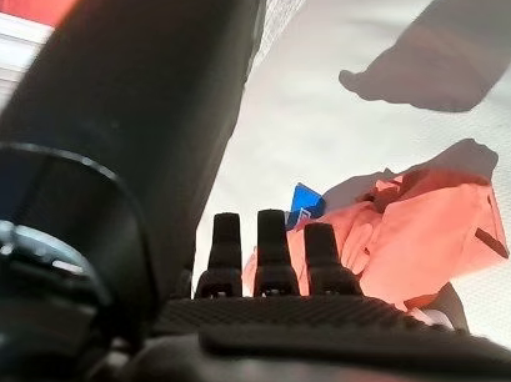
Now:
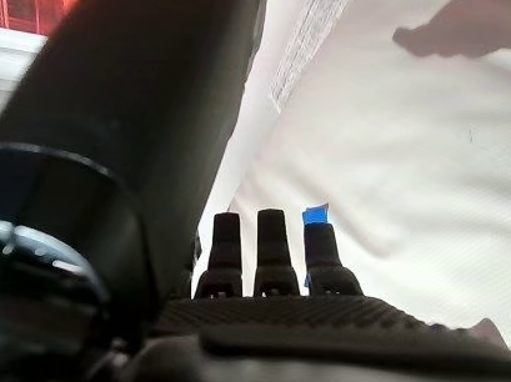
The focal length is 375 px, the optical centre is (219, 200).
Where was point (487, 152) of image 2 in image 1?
[464, 139]
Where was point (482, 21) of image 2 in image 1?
[457, 6]
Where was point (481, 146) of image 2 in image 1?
[457, 133]
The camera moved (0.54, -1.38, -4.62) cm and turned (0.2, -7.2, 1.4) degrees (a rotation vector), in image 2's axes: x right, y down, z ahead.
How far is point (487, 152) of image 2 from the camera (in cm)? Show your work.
In image 1: (464, 139)
Lens distortion: small
Without the rotation = (464, 139) rotated by (-0.2, 7.2, -1.4) degrees = (536, 127)
Disparity in x = 536 - 487 = 49 px
Pixels from centre = 536 - 219 = 317 px
Depth = (focal length · move right - pixels from centre · move ahead) / disparity = (375 · 0.54 - 317 · (-4.62)) / 49 = (202.5 - (-1464.54)) / 49 = 1667.04 / 49 = 34.0 cm
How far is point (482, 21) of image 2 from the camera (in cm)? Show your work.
In image 1: (457, 6)
Lens distortion: small
Without the rotation = (457, 6) rotated by (-0.2, 7.2, -1.4) degrees = (523, -18)
Disparity in x = 523 - 482 = 41 px
Pixels from centre = 523 - 219 = 304 px
Depth = (focal length · move right - pixels from centre · move ahead) / disparity = (375 · 0.54 - 304 · (-4.62)) / 41 = (202.5 - (-1404.48)) / 41 = 1606.98 / 41 = 39.2 cm
